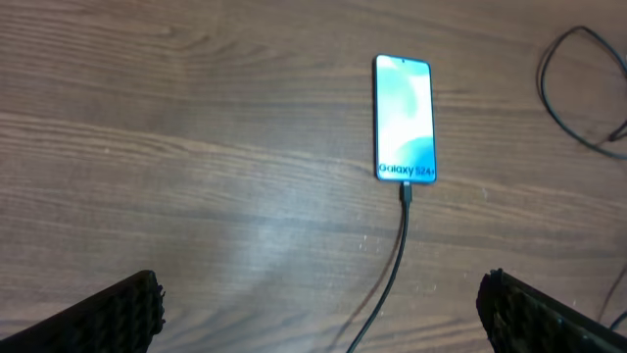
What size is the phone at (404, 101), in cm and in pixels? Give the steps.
Actual size ~ 15.4 cm
Edges: (403, 57), (406, 181)
Size in pixels = sqrt((406 - 403)**2 + (181 - 57)**2) = 124 px
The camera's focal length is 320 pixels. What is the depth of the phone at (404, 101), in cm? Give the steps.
Depth = focal length * actual size / size in pixels = 320 * 15.4 / 124 = 39.7 cm
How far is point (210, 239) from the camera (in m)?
0.308
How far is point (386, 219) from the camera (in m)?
0.355
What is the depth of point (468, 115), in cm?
41.0
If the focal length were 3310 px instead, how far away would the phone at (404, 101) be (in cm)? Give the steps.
Depth = focal length * actual size / size in pixels = 3310 * 15.4 / 124 = 411.1 cm
